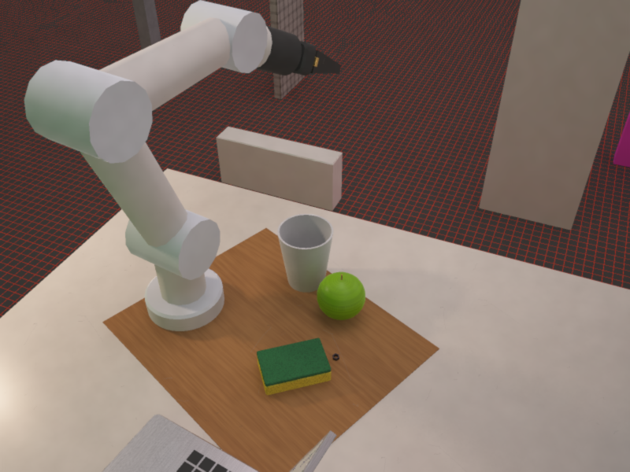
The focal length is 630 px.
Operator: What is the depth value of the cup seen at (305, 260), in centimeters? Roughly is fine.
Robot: 98
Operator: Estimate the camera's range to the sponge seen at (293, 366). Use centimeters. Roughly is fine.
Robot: 89
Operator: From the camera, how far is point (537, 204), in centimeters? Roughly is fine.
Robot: 248
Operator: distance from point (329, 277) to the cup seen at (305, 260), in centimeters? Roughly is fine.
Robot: 5
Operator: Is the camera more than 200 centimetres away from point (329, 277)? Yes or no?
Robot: No
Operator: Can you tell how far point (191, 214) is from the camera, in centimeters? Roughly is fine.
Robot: 91
